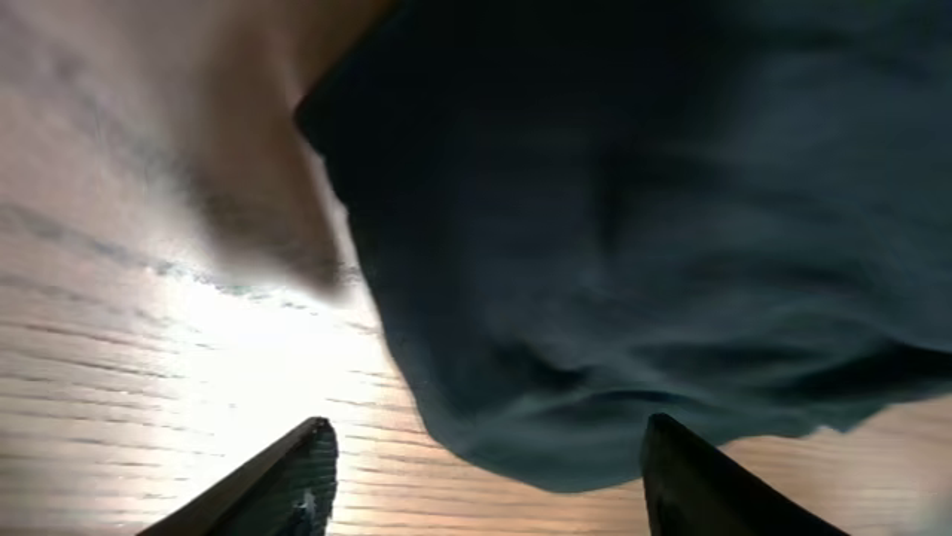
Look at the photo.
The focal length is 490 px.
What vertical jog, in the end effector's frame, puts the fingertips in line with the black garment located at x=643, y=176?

up by 4.1 cm

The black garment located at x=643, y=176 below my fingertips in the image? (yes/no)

no

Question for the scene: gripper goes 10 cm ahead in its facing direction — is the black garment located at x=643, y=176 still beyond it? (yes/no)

no

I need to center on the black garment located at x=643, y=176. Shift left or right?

right

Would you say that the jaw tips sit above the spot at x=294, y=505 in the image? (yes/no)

yes

